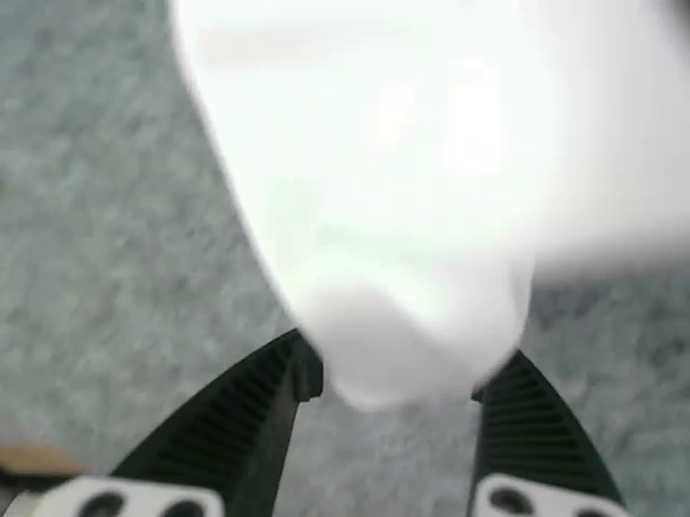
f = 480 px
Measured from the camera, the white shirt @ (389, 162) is 118 millimetres away.
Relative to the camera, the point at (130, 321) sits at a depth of 154 millimetres.
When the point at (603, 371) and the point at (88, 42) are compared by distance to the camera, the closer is the point at (88, 42).
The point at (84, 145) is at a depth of 124 millimetres.
